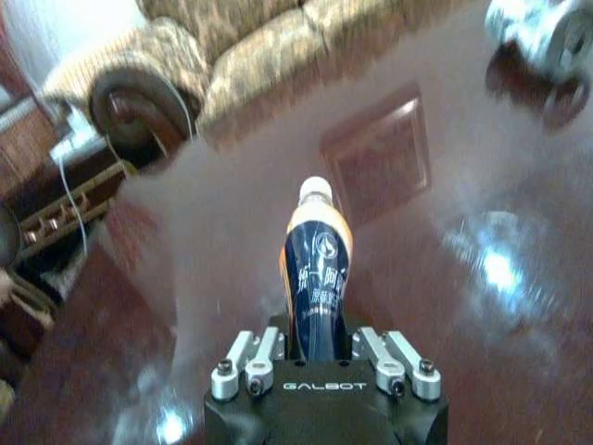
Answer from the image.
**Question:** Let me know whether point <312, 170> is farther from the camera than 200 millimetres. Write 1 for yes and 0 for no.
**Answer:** 1

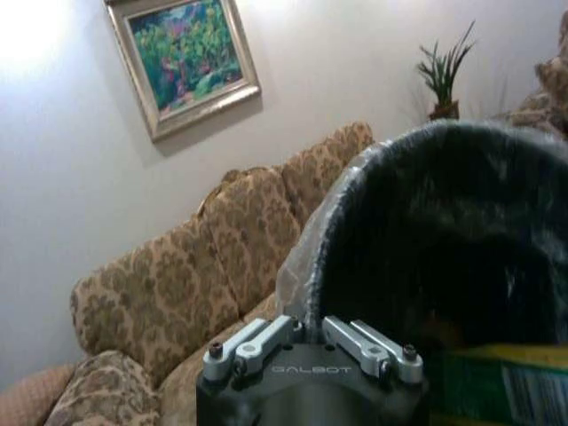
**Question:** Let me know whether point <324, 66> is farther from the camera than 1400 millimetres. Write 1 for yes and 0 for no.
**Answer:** 1

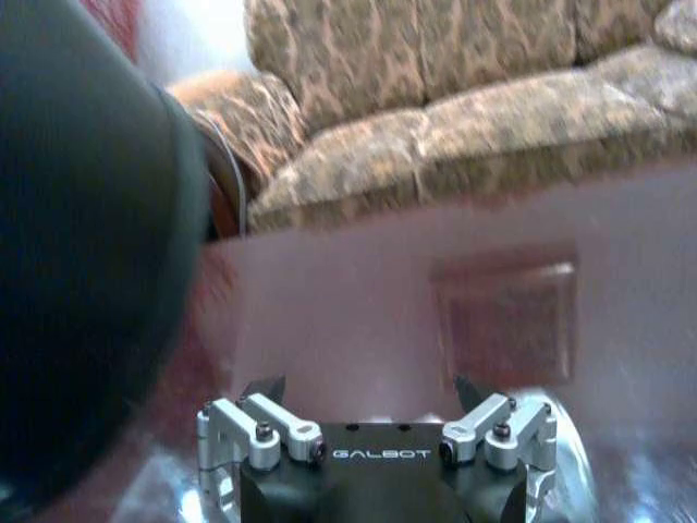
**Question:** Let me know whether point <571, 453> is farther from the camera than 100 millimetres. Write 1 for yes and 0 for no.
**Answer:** 1

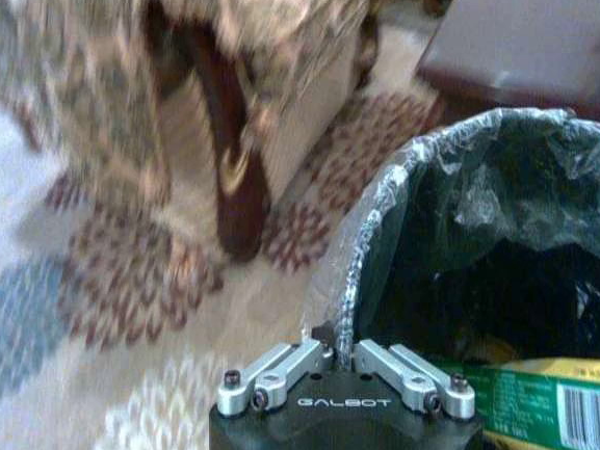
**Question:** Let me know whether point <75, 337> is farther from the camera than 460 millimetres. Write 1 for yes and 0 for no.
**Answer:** 1

